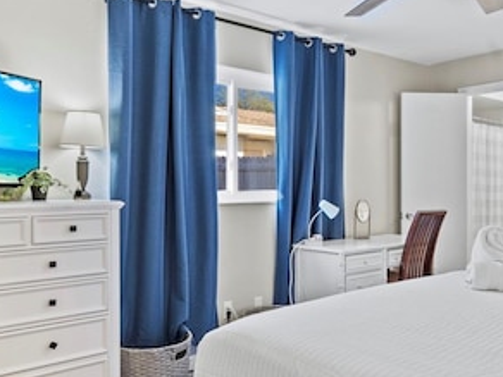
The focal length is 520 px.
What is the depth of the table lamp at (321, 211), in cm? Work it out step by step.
Edges: (331, 202), (312, 240)
Physical size: about 32.8 cm
Apparent size = sqrt((331 - 312)^2 + (240 - 202)^2) = 42 px
Distance = focal length * physical size / apparent size = 520 * 32.8 / 42 = 406.1 cm
